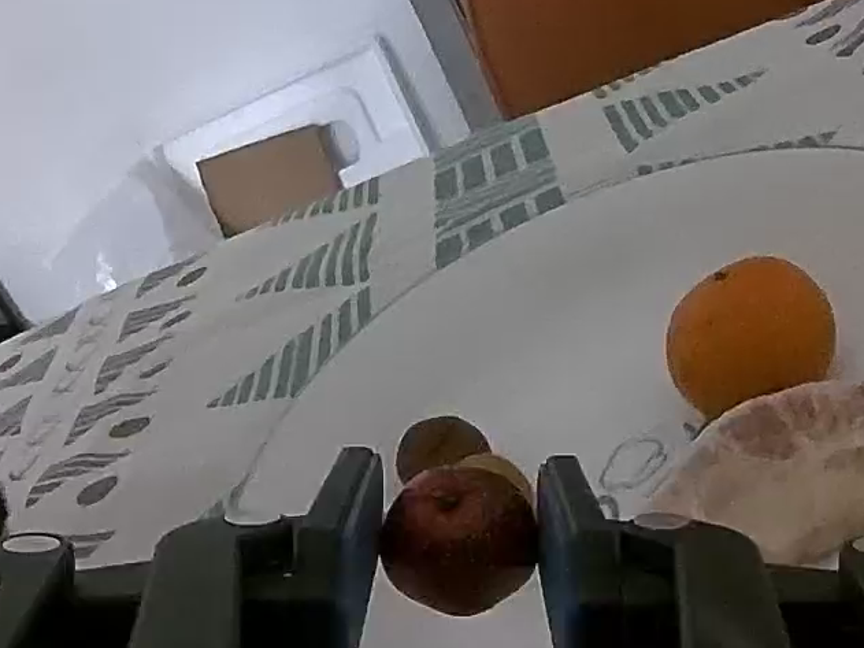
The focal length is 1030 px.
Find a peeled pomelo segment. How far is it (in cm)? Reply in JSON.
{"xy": [820, 465], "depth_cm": 20.6}
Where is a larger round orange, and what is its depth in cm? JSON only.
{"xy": [752, 329], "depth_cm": 23.7}
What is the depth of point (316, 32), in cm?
173.6
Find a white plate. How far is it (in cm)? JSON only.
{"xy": [540, 336], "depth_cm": 30.3}
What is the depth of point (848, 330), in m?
0.247
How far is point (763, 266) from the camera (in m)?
0.246
